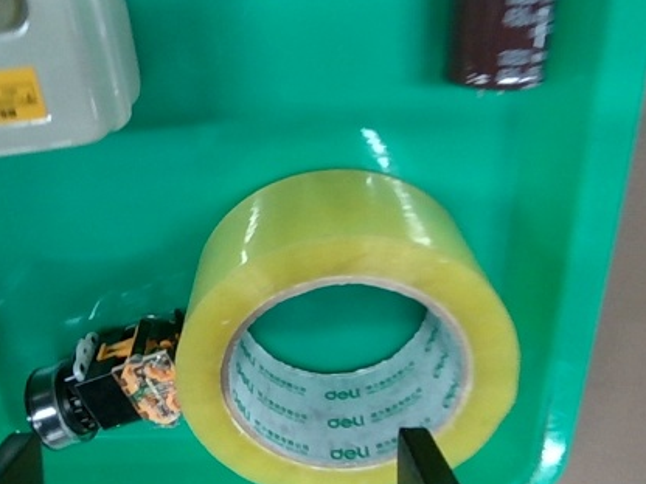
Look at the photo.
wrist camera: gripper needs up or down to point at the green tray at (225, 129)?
up

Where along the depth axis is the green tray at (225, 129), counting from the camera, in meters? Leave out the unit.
0.210

